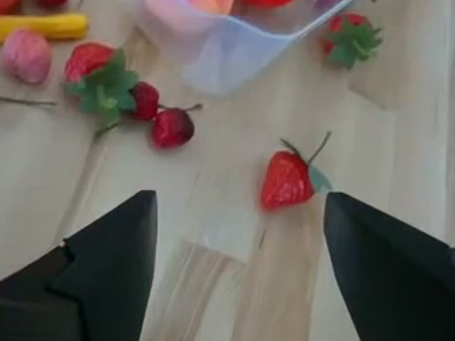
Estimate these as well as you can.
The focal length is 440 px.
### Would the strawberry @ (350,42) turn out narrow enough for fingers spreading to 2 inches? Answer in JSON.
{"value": true}

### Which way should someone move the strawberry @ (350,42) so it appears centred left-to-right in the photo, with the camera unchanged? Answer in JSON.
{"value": "left"}

